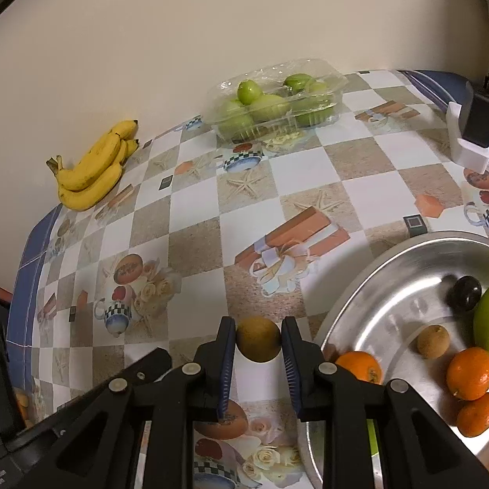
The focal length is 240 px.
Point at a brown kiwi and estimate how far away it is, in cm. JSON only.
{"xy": [258, 339], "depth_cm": 11.5}
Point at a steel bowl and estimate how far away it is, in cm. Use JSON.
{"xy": [373, 302], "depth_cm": 15.6}
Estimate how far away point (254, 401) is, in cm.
16.6
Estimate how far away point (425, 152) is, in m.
0.20
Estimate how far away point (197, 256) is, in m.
0.24
